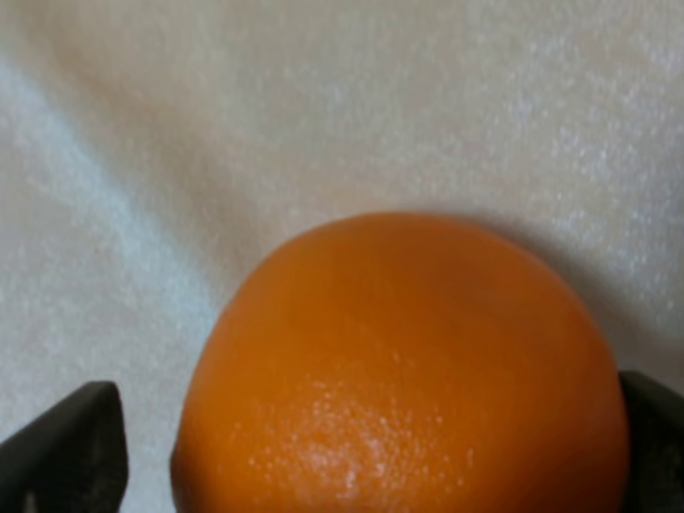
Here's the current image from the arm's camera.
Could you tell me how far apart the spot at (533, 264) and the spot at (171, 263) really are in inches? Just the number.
3.3

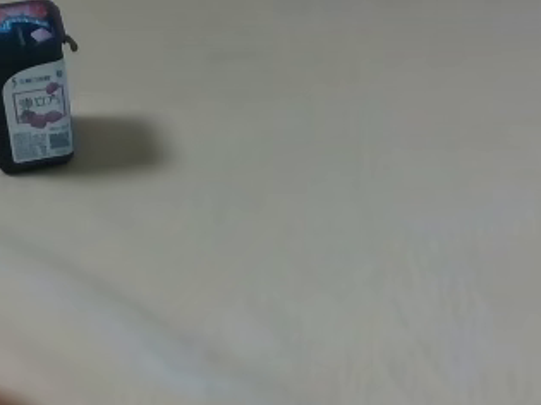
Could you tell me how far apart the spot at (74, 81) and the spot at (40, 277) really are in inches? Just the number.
5.8

